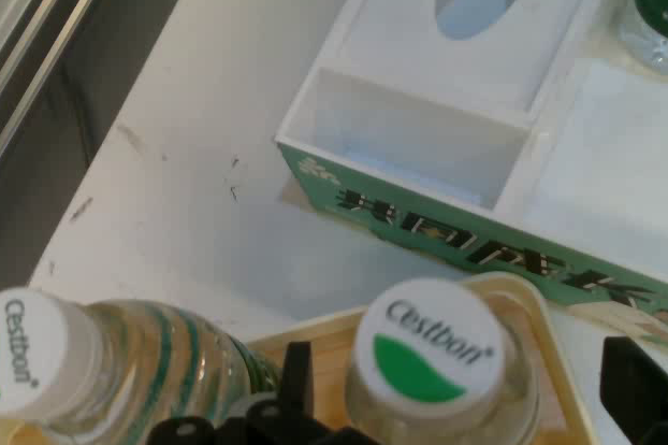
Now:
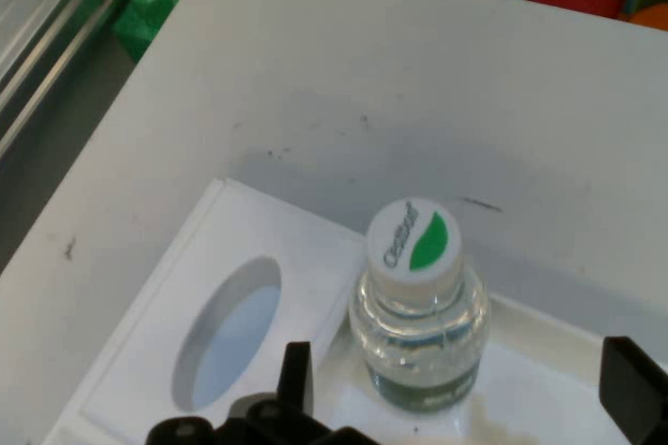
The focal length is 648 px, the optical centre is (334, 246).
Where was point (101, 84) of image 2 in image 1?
out of view
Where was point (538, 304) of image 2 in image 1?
out of view
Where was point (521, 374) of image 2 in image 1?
out of view
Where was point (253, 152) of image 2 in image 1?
out of view
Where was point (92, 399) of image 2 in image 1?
[348, 39]
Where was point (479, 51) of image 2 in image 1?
out of view
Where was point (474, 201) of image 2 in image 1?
out of view
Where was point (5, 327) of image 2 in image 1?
[188, 59]
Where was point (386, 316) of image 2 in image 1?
out of view
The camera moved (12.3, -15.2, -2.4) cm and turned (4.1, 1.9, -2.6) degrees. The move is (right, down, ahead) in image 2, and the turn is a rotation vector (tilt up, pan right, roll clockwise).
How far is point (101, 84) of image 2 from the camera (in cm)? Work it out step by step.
In image 1: out of view, so can't triangulate
Depth by eye: about 73.4 cm
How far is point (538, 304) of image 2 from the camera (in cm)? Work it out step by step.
In image 1: out of view, so can't triangulate
Depth by eye: about 39.3 cm
